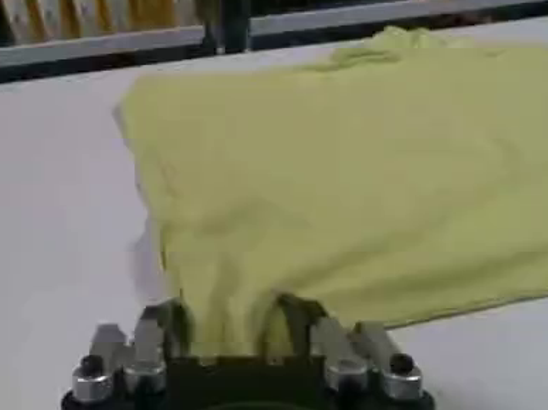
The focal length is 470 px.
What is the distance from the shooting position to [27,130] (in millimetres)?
365

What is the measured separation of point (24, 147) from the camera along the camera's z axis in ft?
1.117

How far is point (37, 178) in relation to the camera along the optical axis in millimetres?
306

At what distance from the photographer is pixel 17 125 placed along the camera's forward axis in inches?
14.64

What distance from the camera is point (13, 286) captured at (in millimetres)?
224
